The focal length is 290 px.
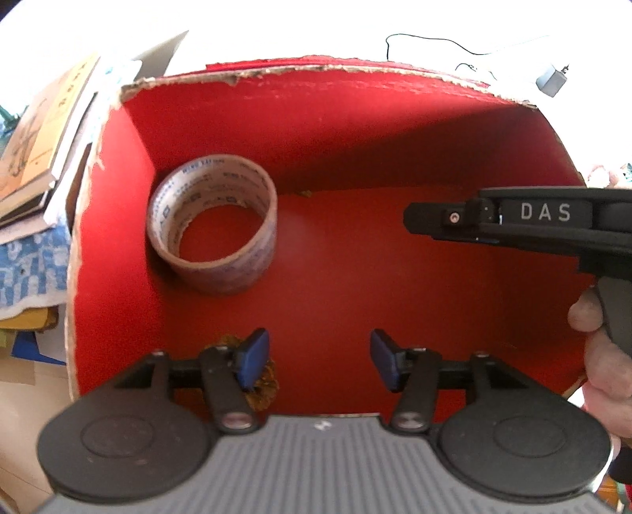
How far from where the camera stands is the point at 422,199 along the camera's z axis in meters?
0.268

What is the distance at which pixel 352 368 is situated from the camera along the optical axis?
206 millimetres

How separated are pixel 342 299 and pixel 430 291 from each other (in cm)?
7.7

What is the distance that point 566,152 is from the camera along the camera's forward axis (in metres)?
0.152

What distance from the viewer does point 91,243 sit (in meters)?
0.088

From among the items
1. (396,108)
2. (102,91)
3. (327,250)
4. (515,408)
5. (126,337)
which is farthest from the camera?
(102,91)

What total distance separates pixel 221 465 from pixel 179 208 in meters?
0.195

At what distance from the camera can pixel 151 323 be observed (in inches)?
5.72

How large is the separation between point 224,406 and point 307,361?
14.4cm

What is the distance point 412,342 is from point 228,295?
0.476 ft

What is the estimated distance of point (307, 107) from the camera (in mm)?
159

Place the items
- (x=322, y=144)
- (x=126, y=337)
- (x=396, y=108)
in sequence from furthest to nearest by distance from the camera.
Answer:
(x=322, y=144) → (x=396, y=108) → (x=126, y=337)

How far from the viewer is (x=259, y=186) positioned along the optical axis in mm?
193

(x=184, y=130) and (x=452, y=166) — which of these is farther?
(x=452, y=166)

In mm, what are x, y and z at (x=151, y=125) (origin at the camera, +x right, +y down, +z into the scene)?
(-102, -80, 136)

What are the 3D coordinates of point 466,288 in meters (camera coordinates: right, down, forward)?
(0.127, 0.023, 0.242)

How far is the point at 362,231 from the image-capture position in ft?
0.805

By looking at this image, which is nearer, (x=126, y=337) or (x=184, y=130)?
(x=126, y=337)

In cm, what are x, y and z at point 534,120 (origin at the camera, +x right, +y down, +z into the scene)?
(16.9, -11.5, 17.3)

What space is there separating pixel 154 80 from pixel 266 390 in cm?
18.7

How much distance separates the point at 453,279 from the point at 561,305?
10.1 cm

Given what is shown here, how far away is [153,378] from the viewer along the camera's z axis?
2.79 inches

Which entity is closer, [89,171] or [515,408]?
[515,408]
